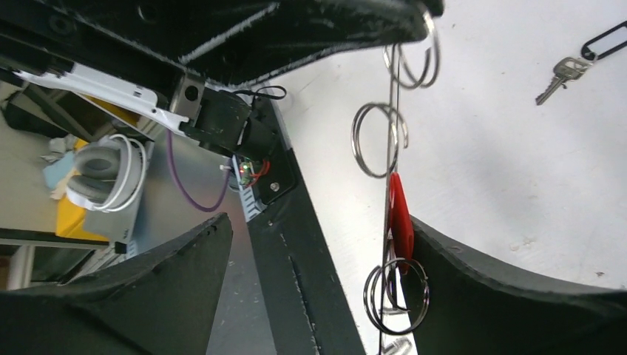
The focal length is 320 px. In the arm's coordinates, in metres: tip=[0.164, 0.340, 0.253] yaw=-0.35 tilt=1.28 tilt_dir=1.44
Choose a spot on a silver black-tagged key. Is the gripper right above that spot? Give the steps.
Silver black-tagged key: at (571, 66)
Going straight down, the gripper lands at: (445, 257)
Offset right in the picture ≈ 0.142 m
Offset up in the picture ≈ 0.174 m
Picture right, in the arm's axes = (cos(yaw), sin(yaw)) = (cos(-0.35), sin(-0.35)) = (0.939, -0.343)
Picture up, in the arm's axes = (-sin(yaw), cos(yaw)) = (0.343, 0.939)
Move = offset right × picture right + offset up × picture up = 0.142 × (0.939, -0.343) + 0.174 × (0.343, 0.939) = (0.193, 0.115) m
Target = tip + move = (0.164, 0.340) + (0.193, 0.115) = (0.357, 0.455) m
Length of the move = √(0.193² + 0.115²) = 0.225 m
Lined up (within 0.02 m)? 0.225 ≥ 0.02, so no
